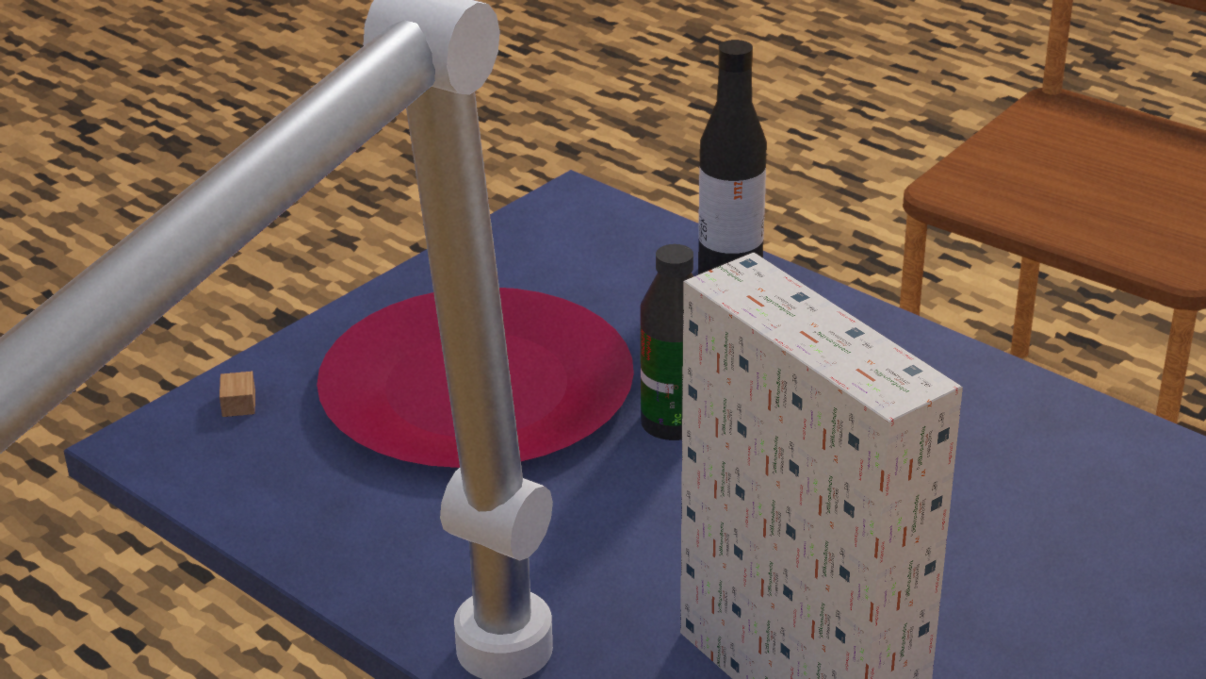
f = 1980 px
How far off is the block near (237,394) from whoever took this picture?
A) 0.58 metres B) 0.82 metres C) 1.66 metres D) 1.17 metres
C

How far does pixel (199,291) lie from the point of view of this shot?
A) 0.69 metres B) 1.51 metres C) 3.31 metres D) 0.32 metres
C

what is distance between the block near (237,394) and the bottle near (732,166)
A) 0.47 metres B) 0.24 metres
A

